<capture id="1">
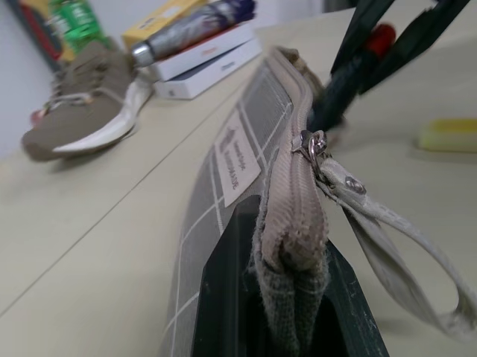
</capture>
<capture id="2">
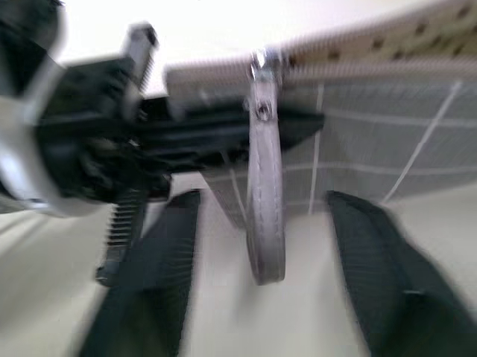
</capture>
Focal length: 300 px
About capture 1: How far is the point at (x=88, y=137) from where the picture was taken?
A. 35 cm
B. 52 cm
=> A
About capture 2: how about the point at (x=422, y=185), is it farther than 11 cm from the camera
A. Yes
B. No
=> A
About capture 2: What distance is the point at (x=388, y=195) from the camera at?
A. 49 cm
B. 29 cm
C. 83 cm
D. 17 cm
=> D
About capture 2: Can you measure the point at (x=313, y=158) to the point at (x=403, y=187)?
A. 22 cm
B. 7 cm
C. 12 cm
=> B
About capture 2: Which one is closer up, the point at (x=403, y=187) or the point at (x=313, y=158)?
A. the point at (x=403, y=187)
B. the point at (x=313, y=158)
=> B
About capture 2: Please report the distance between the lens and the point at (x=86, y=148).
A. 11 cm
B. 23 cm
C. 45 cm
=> A
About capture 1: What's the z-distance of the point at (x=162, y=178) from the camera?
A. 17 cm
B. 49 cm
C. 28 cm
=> C
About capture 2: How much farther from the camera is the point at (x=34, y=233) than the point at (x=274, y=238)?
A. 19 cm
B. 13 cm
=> B
